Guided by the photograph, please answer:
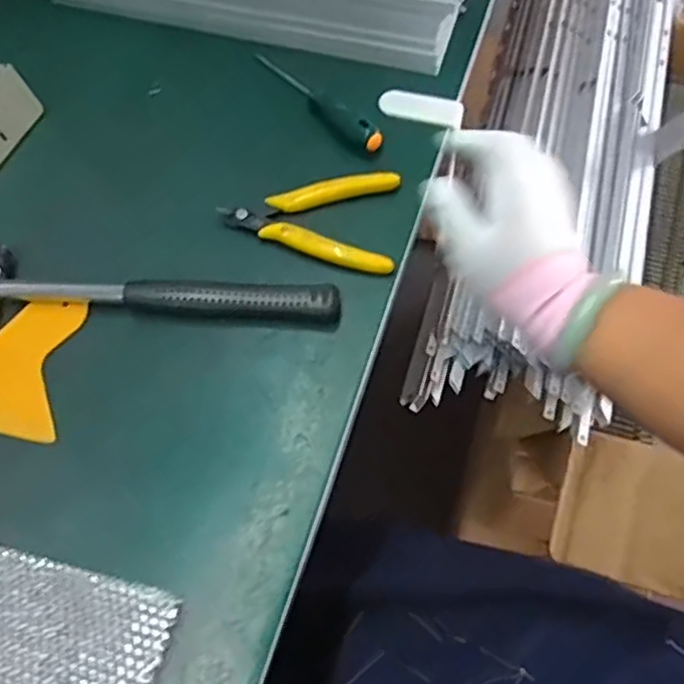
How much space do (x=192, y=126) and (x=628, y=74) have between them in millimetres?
465

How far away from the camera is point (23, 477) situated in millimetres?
376

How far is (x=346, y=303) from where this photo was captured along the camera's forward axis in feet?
1.415

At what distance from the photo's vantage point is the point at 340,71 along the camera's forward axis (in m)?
0.531

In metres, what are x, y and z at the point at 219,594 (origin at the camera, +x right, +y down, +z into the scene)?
(-0.064, 0.131, 0.349)

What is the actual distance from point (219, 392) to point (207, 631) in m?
0.132

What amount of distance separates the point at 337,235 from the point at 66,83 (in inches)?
9.89

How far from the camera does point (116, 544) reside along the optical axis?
357 mm

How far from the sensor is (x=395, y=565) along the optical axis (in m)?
0.504

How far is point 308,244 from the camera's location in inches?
17.45

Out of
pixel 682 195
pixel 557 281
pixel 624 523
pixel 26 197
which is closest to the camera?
pixel 557 281

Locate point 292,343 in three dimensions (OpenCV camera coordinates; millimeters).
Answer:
(-31, 1, 417)

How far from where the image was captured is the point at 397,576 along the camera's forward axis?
48.9 centimetres

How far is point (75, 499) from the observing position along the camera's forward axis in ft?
1.211

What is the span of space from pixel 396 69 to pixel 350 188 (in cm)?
12.8

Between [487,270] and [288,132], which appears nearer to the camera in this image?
[487,270]

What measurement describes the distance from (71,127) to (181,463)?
289 millimetres

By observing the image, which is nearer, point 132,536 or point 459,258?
point 132,536

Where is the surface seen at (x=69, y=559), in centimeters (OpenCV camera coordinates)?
(-14.2, 11.3, 35.1)

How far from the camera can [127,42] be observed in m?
0.545

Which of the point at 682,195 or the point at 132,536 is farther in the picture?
the point at 682,195

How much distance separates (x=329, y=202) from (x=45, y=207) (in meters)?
0.202

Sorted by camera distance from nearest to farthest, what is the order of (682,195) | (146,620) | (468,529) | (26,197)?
(146,620), (26,197), (682,195), (468,529)
